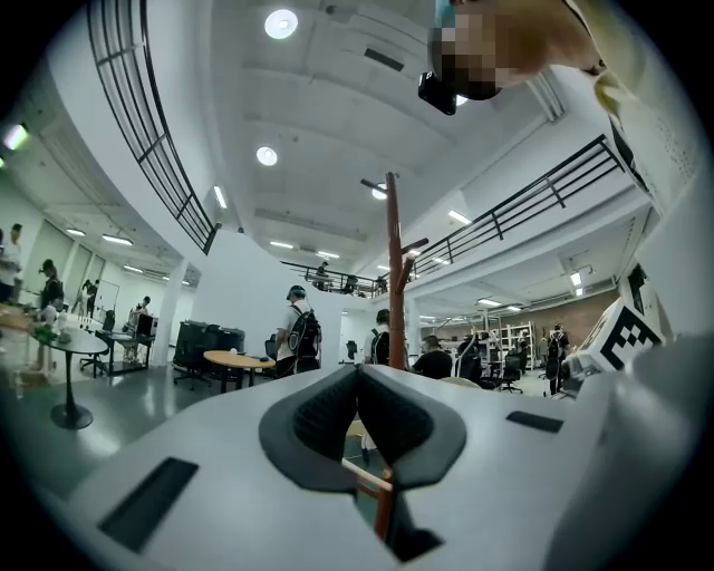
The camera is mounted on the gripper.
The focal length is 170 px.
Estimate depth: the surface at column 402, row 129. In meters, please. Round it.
It's 3.61 m away.
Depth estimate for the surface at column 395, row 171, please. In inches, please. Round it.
It's 191 in away.
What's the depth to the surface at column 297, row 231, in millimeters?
It's roughly 7941 mm from the lens.
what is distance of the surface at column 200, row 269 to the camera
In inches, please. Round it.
Roughly 141 in.
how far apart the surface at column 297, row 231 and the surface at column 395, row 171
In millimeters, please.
Somewhere around 5344 mm.
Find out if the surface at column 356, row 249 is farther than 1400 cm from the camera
No.
